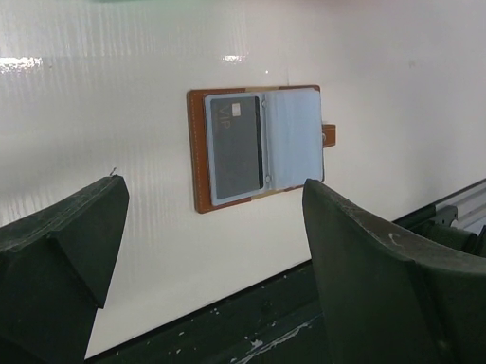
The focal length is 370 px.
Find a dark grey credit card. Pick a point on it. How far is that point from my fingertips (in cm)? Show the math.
Where the fingertips would meet: at (213, 182), depth ≈ 15.0 cm
Dark grey credit card: at (236, 115), depth ≈ 32.2 cm
Ahead = object depth - fingertip depth = 32.2 - 15.0 = 17.2 cm
Right of the fingertips ≈ 1.5 cm
Down from the fingertips ≈ -3.9 cm
Distance = √(ahead² + right² + down²) = √(17.2² + 1.5² + (-3.9)²) = 17.7 cm
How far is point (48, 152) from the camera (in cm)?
24.4
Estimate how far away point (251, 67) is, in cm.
33.9
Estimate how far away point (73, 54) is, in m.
0.250
